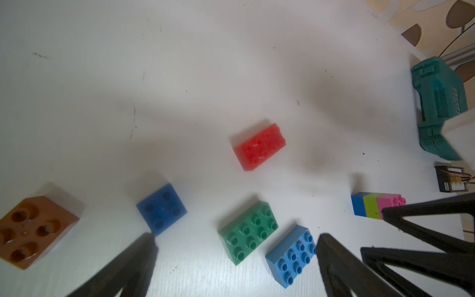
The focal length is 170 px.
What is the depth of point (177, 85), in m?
0.19
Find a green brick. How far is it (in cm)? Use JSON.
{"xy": [243, 234], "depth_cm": 17.4}
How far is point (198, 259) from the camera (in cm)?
17.3
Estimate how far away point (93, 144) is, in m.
0.15
